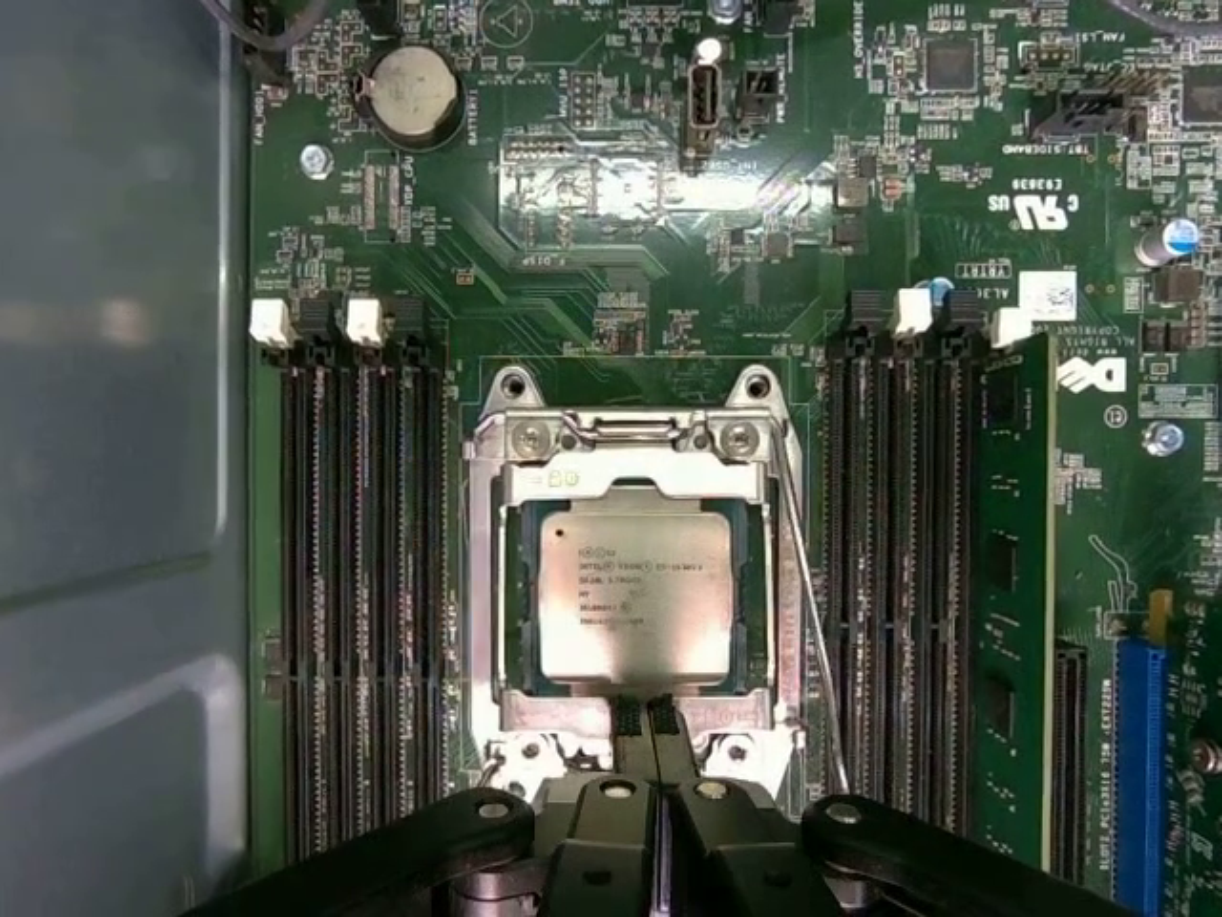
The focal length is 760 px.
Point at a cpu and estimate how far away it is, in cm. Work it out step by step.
Pixel: (634, 597)
Opposite edges: (539, 595), (734, 595)
Span in the image = 734 - 539 = 195 px
Real span: about 4.3 cm
Depth = focal length * real span / span in the image = 760 * 4.3 / 195 = 16.8 cm
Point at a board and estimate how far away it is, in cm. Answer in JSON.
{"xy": [573, 287], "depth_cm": 17.7}
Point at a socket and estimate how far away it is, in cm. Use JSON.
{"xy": [489, 572], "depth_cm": 17.6}
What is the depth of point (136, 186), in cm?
14.3
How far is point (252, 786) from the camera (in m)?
0.179
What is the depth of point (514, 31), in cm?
17.6
